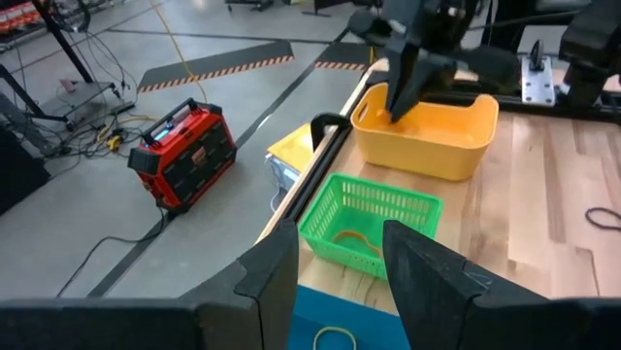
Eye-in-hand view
Aligning the fingers with the blue basket at pixel x=330, y=321, as seen in the wrist camera, takes a vertical move of 205 mm down.
In the gripper's forward direction, the gap from the tips to the blue basket at pixel x=330, y=321 measures 168 mm.
